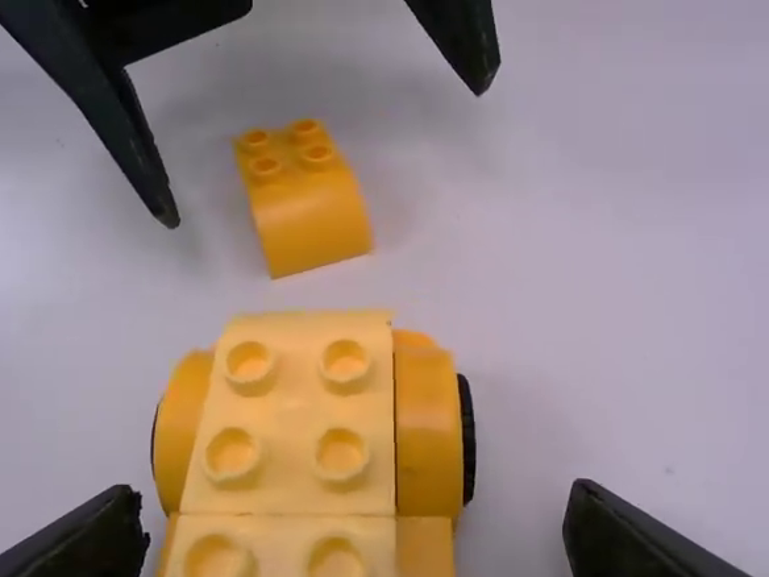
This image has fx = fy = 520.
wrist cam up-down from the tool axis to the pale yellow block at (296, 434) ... up 2.2 centimeters
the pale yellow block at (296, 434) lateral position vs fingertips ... left 0.9 centimeters
